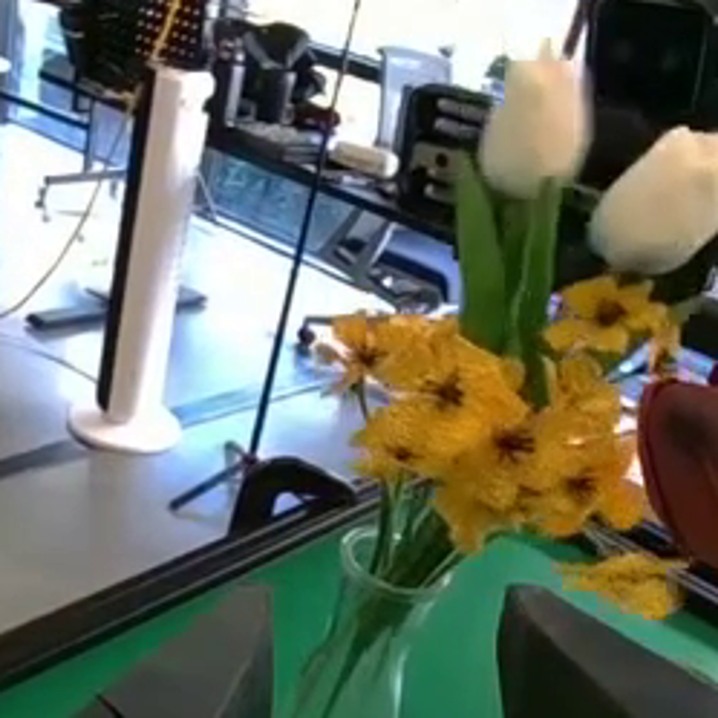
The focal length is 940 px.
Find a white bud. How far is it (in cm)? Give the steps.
Pixel: (667, 203)
Endpoints: (636, 162), (711, 237)
Size in the image = √((711 - 636)² + (237 - 162)²) = 106 px
True size ≈ 3.5 cm
Distance from the camera = focal length × true size / size in the image = 940 × 3.5 / 106 = 31.0 cm
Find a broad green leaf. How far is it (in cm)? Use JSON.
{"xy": [488, 281], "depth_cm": 27.5}
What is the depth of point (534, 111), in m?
0.251
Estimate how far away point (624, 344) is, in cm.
29.4
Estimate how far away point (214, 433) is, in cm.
276.9
